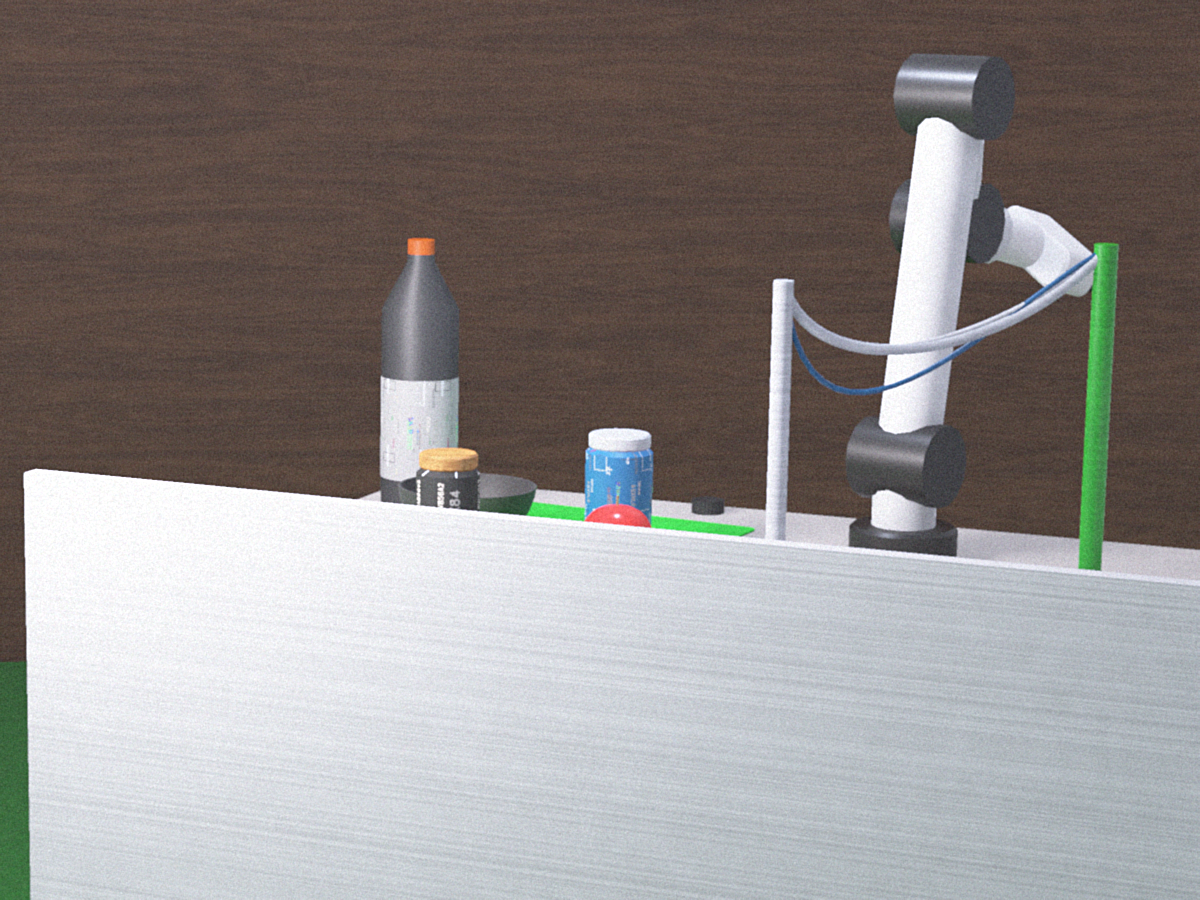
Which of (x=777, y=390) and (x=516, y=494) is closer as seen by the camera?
(x=777, y=390)

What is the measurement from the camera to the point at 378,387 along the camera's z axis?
18.094 ft

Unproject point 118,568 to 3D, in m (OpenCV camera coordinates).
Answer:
(-0.446, 0.110, 2.553)

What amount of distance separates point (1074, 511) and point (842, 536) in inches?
110.81

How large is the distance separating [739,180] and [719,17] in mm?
328

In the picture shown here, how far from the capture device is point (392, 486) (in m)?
3.135

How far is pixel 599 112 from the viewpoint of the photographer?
549.0 centimetres

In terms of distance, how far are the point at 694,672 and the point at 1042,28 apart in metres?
3.502

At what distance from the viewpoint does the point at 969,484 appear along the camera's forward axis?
5.743 metres

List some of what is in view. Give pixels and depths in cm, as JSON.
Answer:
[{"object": "cap", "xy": [707, 506], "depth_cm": 317.0}]

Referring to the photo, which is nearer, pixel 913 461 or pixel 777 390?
pixel 777 390

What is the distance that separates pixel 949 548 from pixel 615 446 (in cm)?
37.3

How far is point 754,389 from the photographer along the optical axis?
563.6 centimetres

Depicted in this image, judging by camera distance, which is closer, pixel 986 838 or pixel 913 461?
pixel 986 838

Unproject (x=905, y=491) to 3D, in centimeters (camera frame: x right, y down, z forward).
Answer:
(32.3, 4.4, 291.3)

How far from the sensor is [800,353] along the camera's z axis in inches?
102.11

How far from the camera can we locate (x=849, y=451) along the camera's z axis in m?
2.944

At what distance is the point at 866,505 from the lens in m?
5.716
